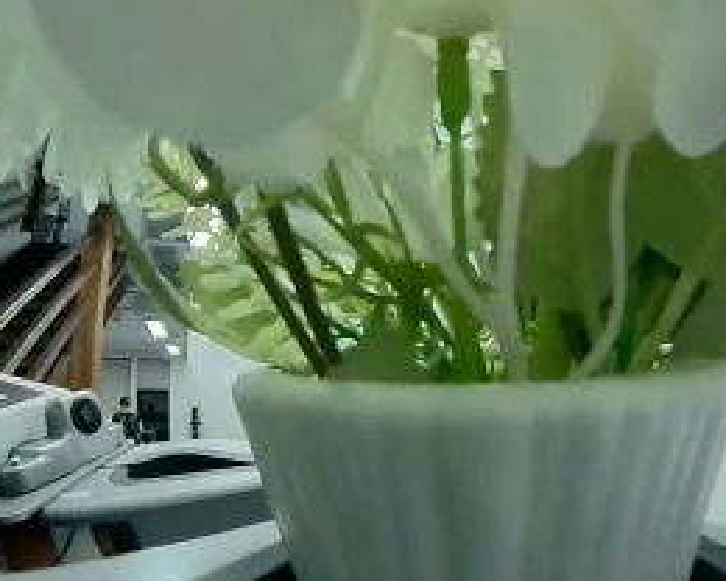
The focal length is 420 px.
(1) What's the distance from my viewpoint to the ribbed white vase at [492, 537] in cm? Round it.
Solution: 6cm.
(2) Find the distance between the surface at [478, 504] and the camera. In cm, please. Round it.
Solution: 6cm.
(3) In the actual world, the surface at [643, 406] is how far from the ribbed white vase at [492, 537] in cm? Round it.
Solution: 3cm.
(4) From this vantage point, how far off is the surface at [671, 127] in cm? Round it.
Solution: 5cm.
(5) Depth estimate for the surface at [643, 406], please. In cm, please. Round it.
Solution: 5cm.
(6) What's the camera's distance to the surface at [534, 266] in cm? Round it.
Solution: 7cm.
(7) What's the range from the camera to the surface at [643, 512] in cm? Round it.
Solution: 5cm.
